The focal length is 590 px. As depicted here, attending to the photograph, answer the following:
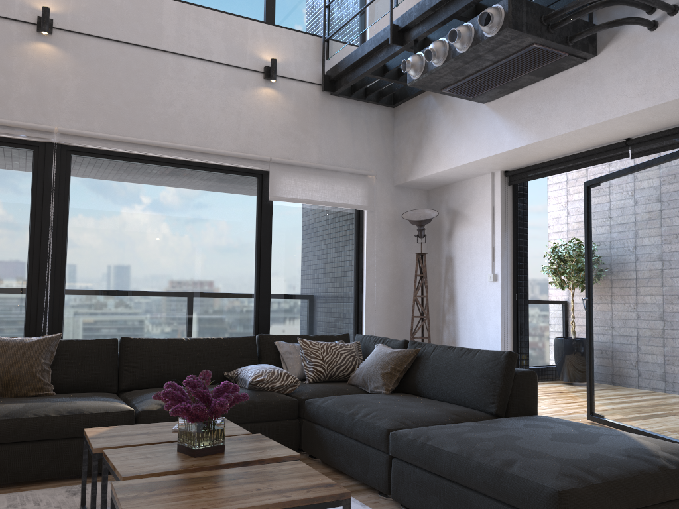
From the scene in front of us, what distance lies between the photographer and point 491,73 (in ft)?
12.7

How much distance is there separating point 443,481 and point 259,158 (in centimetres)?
321

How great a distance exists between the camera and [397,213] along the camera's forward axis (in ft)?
18.1

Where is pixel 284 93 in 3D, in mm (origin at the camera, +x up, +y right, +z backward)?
(1463, -469, -5044)

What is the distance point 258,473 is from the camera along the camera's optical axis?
6.50 ft

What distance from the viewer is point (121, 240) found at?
4.43 meters

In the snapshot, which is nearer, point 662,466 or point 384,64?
point 662,466

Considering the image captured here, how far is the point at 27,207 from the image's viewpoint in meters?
4.14

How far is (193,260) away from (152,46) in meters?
1.68

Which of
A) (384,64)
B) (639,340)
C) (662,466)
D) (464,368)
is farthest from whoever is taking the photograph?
(384,64)

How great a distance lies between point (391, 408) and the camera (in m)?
3.13

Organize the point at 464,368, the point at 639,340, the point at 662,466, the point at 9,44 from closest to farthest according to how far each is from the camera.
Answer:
the point at 662,466
the point at 464,368
the point at 9,44
the point at 639,340

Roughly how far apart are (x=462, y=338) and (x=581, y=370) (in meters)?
2.92

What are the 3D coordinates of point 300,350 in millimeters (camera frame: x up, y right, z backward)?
(-629, -286, -4260)

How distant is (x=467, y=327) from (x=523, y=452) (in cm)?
291

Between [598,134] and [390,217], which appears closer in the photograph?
[598,134]

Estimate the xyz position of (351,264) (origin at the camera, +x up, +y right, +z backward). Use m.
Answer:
(-0.01, 0.11, -5.36)

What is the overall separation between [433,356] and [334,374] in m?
0.77

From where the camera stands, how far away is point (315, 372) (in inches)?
160

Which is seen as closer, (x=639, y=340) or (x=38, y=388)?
(x=38, y=388)

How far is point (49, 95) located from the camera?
13.7ft

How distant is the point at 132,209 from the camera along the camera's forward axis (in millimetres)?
4474

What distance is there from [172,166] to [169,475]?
3137mm
